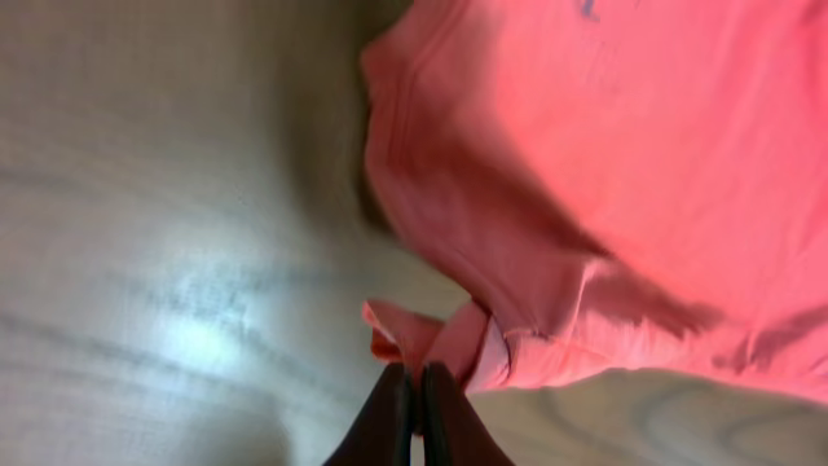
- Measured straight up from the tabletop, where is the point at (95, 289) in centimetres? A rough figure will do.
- 0 cm
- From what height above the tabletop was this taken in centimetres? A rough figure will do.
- 22 cm
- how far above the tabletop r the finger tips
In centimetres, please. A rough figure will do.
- 13 cm
